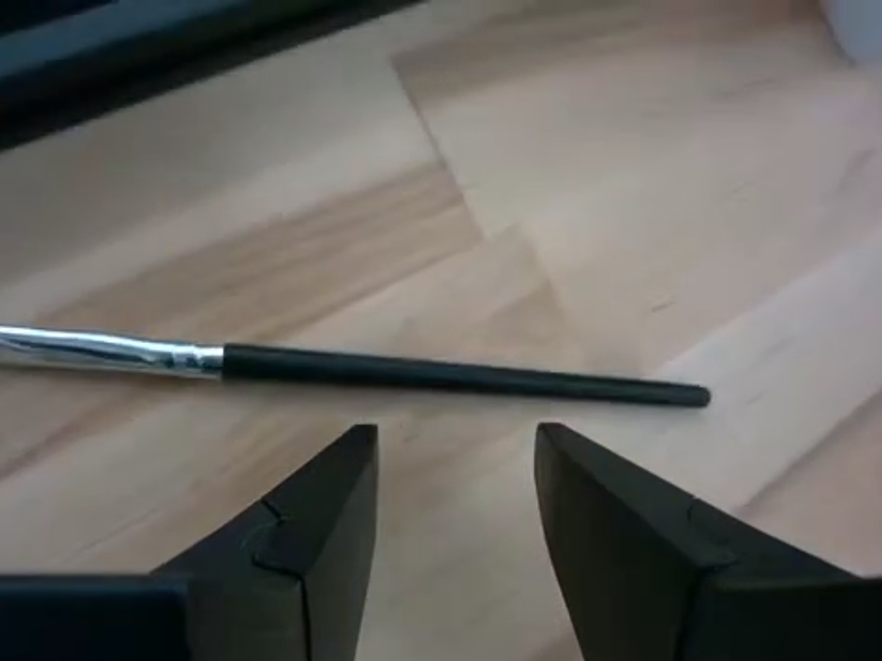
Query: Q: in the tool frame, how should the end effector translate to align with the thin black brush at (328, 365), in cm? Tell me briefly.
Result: About 2.5 centimeters to the left and 1.2 centimeters up.
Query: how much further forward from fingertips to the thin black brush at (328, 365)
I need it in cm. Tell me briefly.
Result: About 0.9 centimeters, forward only.
